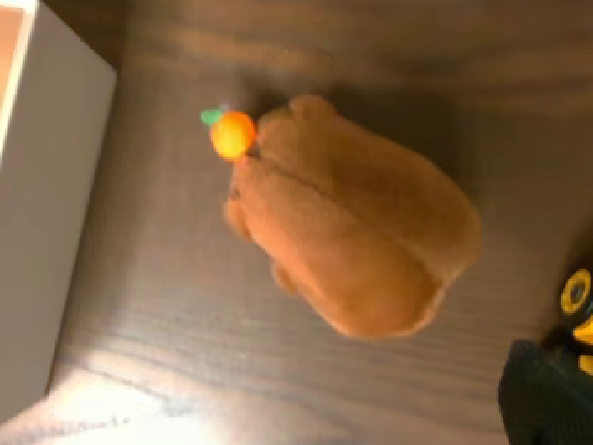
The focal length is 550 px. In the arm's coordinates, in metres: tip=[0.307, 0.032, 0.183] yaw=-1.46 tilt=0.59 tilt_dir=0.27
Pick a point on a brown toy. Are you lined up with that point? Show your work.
Brown toy: at (359, 216)
Going straight down, the gripper lands at: (277, 303)
Offset right in the picture ≈ 0.034 m
Offset up in the picture ≈ 0.038 m
Picture right, in the arm's axes = (cos(yaw), sin(yaw)) = (cos(-1.46), sin(-1.46)) = (0.111, -0.994)
Picture up, in the arm's axes = (-sin(yaw), cos(yaw)) = (0.994, 0.111)
Move = offset right * picture right + offset up * picture up = 0.034 * (0.111, -0.994) + 0.038 * (0.994, 0.111) = (0.042, -0.030) m
Target = tip + move = (0.307, 0.032) + (0.042, -0.030) = (0.349, 0.002) m
Length of the move = sqrt(0.042^2 + (-0.030)^2) = 0.052 m
Lined up (within 0.02 m)? 0.052 >= 0.02, so no
